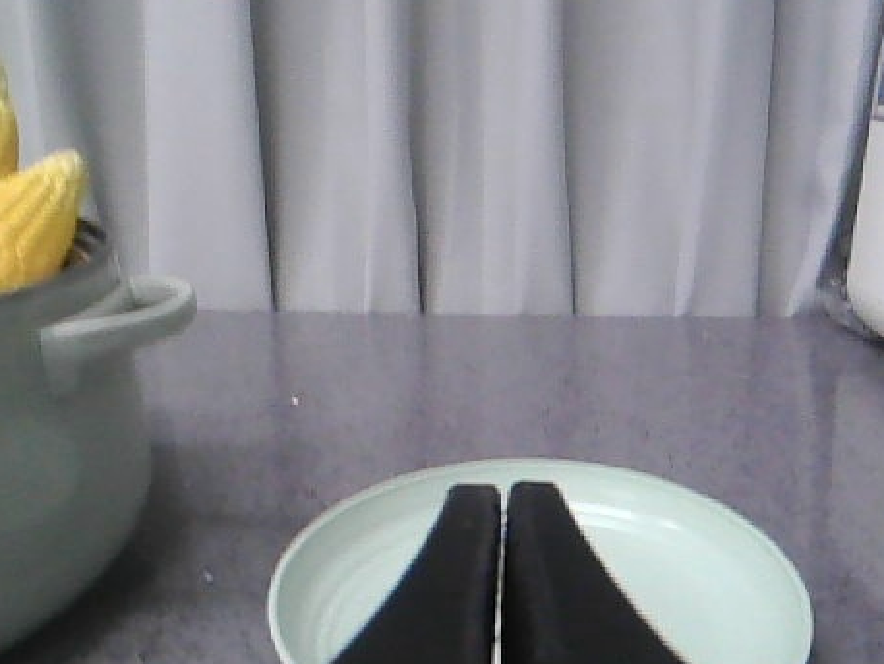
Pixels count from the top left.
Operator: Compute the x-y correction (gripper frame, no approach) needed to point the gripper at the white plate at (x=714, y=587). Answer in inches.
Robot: 3.3 in right, 6.5 in down.
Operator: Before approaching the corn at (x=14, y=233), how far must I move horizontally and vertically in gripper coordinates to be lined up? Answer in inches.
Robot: 7.7 in left, 1.6 in down.
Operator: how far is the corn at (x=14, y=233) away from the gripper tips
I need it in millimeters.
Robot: About 343 mm.
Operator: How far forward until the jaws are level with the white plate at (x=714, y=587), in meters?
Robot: About 0.212 m.
